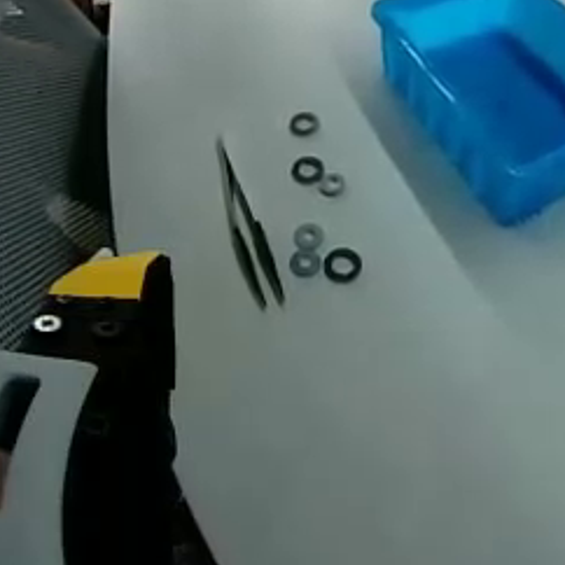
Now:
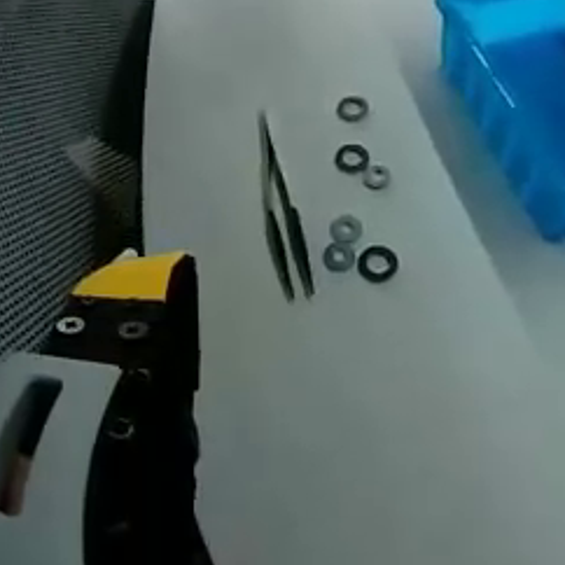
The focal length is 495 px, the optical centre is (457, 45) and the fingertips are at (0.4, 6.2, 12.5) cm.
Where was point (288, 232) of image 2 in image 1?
[254, 245]
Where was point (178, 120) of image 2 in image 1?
[140, 153]
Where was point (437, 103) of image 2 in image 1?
[384, 110]
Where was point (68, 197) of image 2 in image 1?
[43, 237]
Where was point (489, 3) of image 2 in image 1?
[422, 9]
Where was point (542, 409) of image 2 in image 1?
[516, 387]
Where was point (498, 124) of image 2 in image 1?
[443, 121]
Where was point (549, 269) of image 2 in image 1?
[506, 252]
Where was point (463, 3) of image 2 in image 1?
[397, 12]
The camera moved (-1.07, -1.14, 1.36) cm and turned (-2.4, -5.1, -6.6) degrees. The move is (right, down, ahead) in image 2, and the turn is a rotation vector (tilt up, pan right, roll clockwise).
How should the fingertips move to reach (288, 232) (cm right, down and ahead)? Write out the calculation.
Match in image 1: (254, 245)
Lens distortion: too large to triangulate
Depth ≈ 22.7 cm
Right of the camera ≈ -8.5 cm
Down from the camera ≈ 9.5 cm
Offset = (right, down, depth) − fingertips = (-8.5, 9.5, 22.7) − (0.4, 6.2, 12.5) = (-8.9, 3.3, 10.2) cm
Would closing now pinch that exact spot? no
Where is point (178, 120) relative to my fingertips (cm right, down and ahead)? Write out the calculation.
Match in image 1: (140, 153)
Lens distortion: too large to triangulate
Depth ≈ 27.1 cm
Right of the camera ≈ -17.4 cm
Down from the camera ≈ 4.7 cm
Offset = (right, down, depth) − fingertips = (-17.4, 4.7, 27.1) − (0.4, 6.2, 12.5) = (-17.8, -1.5, 14.6) cm
Would closing now pinch that exact spot? no
